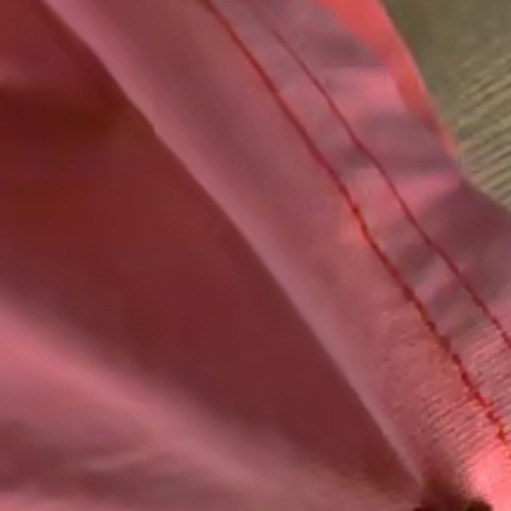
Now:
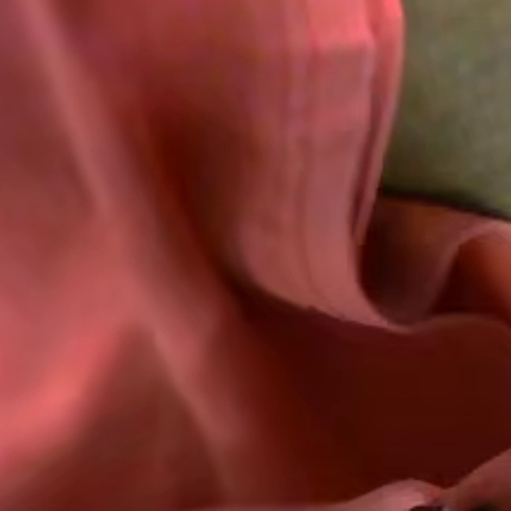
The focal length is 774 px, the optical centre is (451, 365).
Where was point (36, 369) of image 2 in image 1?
out of view
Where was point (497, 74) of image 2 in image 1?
out of view
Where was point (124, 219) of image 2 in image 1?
out of view
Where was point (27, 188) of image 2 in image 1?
out of view
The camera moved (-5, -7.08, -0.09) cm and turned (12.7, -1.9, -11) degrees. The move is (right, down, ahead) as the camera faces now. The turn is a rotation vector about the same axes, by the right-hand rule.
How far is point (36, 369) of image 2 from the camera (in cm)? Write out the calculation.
Same point in image 1: out of view, so can't triangulate
Depth by eye ≈ 18.8 cm
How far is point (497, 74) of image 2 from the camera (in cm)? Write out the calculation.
Same point in image 1: out of view, so can't triangulate
Depth by eye ≈ 15.0 cm
